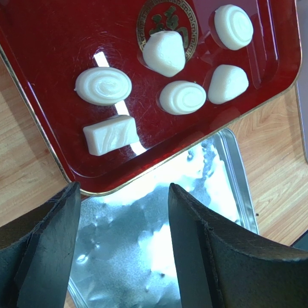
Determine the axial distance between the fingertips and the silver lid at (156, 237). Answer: roughly 2.3 cm
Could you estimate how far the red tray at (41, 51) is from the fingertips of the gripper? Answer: roughly 10.5 cm
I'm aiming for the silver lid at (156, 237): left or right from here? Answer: right
